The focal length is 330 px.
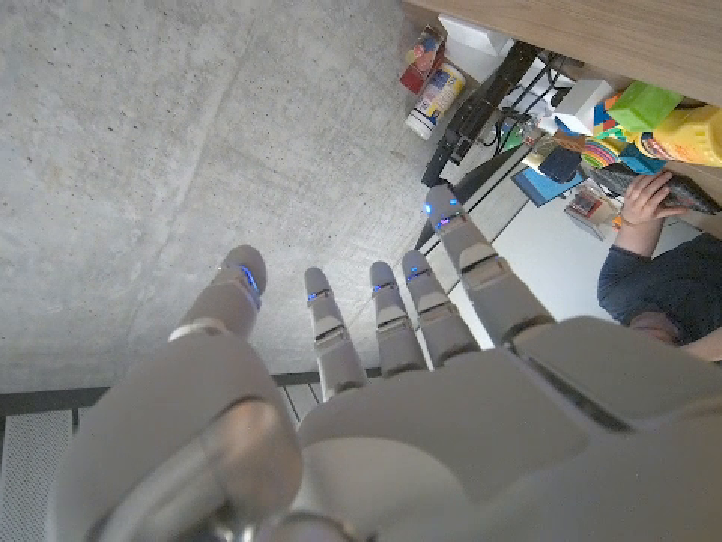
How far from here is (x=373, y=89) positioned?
112.4cm

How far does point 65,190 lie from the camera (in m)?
0.76

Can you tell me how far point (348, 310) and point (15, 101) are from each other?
1473mm

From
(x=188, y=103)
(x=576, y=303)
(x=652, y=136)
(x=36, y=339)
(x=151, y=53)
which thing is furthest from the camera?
(x=576, y=303)

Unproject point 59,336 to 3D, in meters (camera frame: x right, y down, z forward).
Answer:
(-0.966, 0.192, 0.957)

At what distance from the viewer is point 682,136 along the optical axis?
0.55m

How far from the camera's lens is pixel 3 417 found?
2.940 ft

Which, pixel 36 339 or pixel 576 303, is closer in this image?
pixel 36 339

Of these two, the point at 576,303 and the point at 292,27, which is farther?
the point at 576,303

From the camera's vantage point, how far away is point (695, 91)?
43.5 cm

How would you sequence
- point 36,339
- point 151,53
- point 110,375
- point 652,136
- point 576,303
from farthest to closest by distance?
point 576,303 → point 110,375 → point 36,339 → point 151,53 → point 652,136

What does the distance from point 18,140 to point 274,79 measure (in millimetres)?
611

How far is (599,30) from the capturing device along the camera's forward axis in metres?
0.45

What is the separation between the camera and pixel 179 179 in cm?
91.5

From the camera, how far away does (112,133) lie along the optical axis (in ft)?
2.50

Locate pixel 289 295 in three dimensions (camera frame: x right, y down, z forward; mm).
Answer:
(-332, 106, 1490)

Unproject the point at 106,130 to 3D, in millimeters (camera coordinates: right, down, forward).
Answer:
(-613, -310, 751)

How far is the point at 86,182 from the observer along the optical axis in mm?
782

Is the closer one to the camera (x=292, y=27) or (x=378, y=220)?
(x=292, y=27)

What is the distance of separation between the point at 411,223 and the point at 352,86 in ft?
2.41

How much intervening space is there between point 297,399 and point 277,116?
1392 mm

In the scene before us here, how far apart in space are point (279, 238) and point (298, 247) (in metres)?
0.11

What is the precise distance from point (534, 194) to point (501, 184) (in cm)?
34.1
